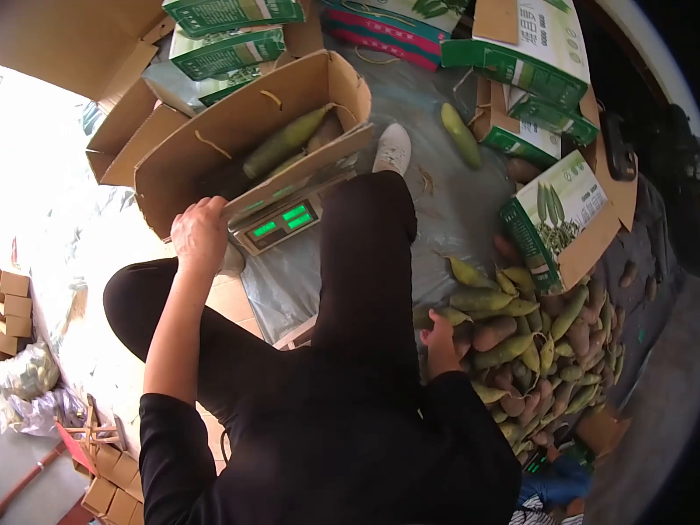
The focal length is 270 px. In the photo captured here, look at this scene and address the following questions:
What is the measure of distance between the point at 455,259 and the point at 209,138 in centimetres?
65.9

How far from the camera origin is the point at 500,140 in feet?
1.979

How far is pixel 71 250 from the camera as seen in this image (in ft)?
2.108

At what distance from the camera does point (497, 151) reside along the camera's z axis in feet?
2.268

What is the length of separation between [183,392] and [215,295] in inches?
19.50

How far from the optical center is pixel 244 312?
28.85 inches

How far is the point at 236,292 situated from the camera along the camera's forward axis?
28.40 inches

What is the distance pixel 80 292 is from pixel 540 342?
174.0 centimetres

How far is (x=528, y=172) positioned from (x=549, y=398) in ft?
2.316

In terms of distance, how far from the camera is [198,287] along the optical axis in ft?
0.984

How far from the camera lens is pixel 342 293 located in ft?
1.140

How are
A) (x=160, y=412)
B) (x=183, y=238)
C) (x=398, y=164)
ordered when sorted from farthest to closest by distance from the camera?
(x=398, y=164)
(x=183, y=238)
(x=160, y=412)

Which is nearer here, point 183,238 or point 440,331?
point 183,238

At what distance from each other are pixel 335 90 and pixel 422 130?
0.354 m

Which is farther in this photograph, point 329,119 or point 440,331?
point 440,331

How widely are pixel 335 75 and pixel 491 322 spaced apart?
2.428 feet

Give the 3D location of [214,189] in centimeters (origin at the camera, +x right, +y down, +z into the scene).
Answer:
(-28.0, -15.4, 49.4)

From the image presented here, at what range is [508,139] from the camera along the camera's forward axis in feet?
1.922

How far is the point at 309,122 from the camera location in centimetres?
47.8

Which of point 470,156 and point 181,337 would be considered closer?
point 181,337

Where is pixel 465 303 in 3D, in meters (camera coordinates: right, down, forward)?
(0.323, 0.111, 0.695)

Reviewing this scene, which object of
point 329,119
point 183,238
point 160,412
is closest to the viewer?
point 160,412

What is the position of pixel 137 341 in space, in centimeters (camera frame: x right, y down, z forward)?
(-31.5, 12.2, 29.7)
